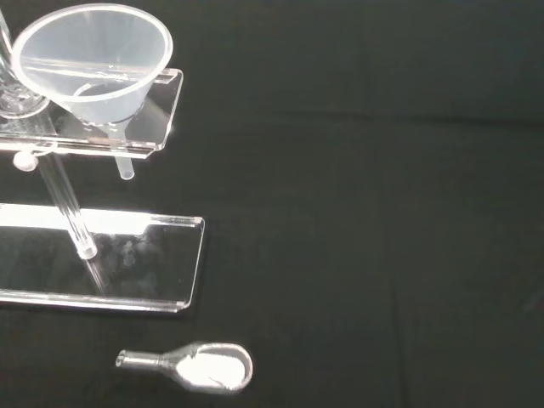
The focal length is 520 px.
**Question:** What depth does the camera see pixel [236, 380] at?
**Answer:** 406 mm

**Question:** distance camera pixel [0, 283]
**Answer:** 458 mm

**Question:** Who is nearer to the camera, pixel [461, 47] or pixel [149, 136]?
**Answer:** Pixel [149, 136]

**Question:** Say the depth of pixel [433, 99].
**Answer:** 642 mm

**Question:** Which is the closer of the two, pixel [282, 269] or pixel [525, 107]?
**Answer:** Pixel [282, 269]

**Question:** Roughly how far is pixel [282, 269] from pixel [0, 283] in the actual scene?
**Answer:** 248 mm

